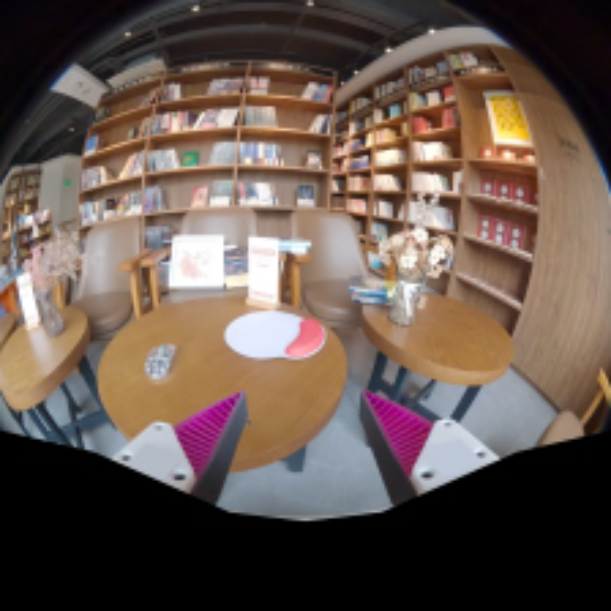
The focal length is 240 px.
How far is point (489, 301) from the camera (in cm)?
172.9
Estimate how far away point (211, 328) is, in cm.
59.7
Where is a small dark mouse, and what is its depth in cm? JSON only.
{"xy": [159, 361], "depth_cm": 41.9}
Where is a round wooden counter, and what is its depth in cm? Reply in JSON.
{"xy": [192, 383], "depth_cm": 40.3}
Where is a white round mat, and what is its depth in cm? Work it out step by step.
Location: (268, 334)
Opposite edges: (225, 335), (325, 335)
Size in the image = 325 − 225 = 100 px
Actual size ≈ 25.2 cm
Depth = focal length × actual size / size in the image = 240 × 25.2 / 100 = 60.5 cm
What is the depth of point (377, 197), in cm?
320.8
